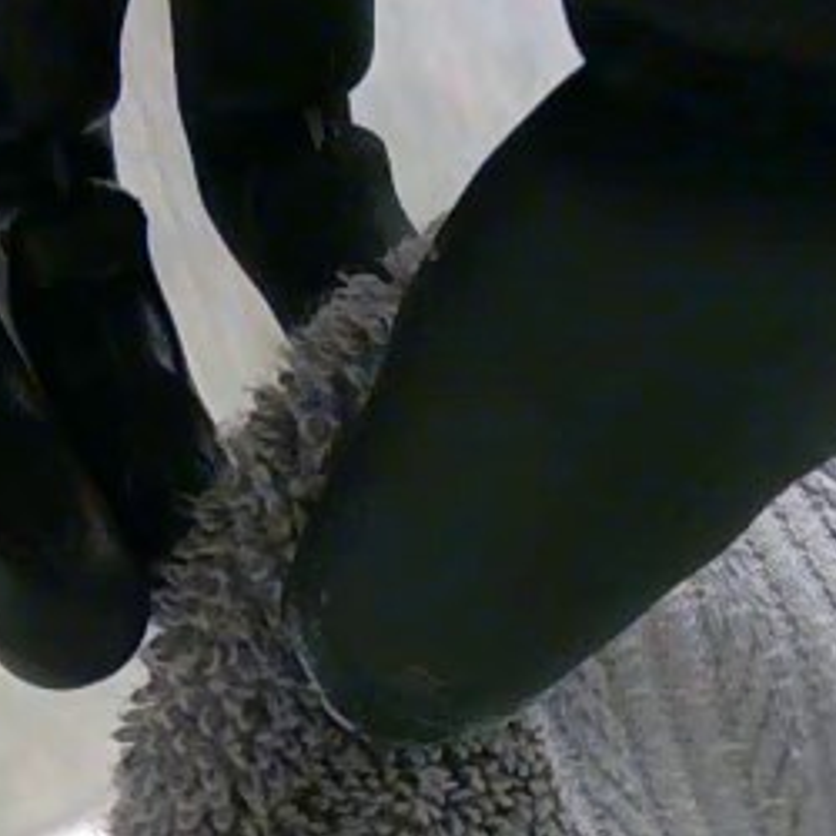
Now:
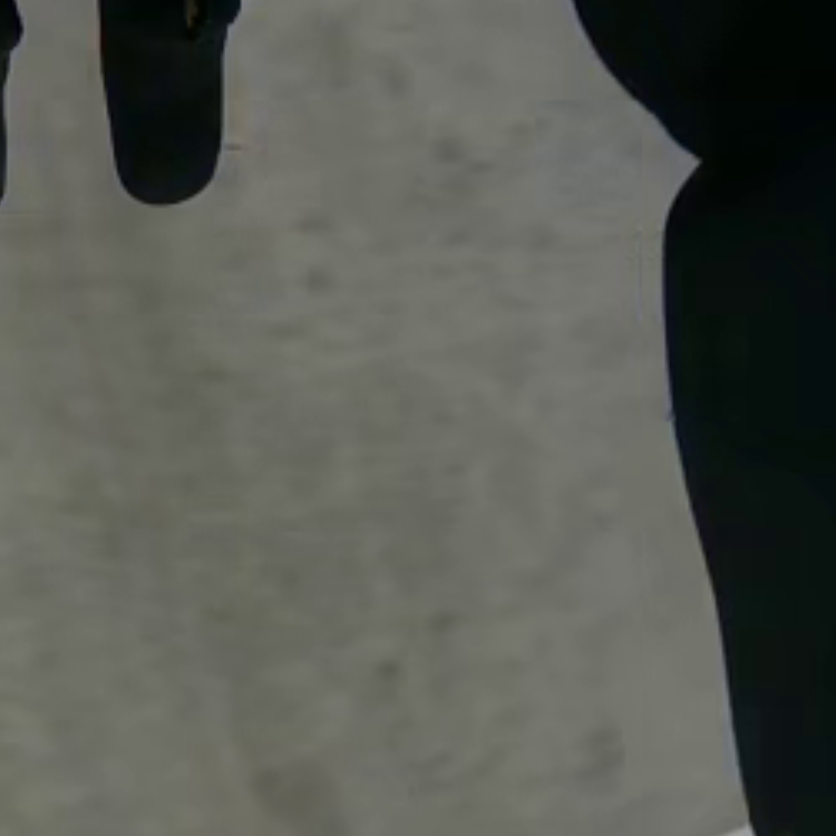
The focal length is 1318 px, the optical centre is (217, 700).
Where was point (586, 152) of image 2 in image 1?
out of view
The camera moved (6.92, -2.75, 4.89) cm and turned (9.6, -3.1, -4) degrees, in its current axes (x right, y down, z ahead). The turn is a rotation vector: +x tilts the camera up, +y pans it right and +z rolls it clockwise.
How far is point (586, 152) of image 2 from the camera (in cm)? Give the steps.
In image 1: out of view, so can't triangulate
Depth by eye ~ 70.0 cm
